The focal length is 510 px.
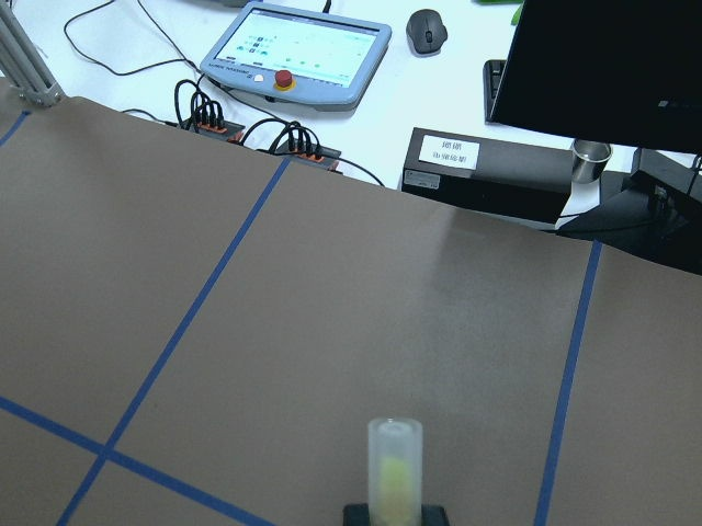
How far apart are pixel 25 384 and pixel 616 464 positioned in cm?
61.3

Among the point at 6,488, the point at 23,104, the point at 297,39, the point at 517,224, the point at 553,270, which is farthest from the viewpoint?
the point at 297,39

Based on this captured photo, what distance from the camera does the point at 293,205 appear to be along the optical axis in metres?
0.676

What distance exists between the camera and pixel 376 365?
1.786 ft

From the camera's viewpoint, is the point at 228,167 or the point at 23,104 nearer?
the point at 228,167

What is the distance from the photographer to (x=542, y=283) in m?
0.594

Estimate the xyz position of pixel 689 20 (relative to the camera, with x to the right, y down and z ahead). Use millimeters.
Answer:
(311, -222, 463)

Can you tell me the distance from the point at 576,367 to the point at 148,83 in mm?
918

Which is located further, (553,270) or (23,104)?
(23,104)

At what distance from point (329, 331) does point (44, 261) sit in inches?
14.90

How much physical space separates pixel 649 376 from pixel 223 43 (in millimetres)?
928

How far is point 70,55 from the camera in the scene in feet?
3.494

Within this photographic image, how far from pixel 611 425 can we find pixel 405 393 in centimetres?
20.4

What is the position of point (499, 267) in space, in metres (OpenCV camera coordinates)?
(0.178, 0.008, 0.608)

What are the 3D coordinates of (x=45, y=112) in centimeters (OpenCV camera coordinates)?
(-48.0, -23.4, 79.3)

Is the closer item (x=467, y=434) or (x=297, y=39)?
(x=467, y=434)

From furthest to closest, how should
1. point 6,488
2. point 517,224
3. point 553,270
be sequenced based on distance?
point 517,224
point 553,270
point 6,488

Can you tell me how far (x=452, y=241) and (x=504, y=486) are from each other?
285 mm

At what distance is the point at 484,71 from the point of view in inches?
38.24

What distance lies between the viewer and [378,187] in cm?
68.6

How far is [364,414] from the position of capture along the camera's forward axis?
1.690ft

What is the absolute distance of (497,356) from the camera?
54.5 centimetres

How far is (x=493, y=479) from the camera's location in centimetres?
47.6
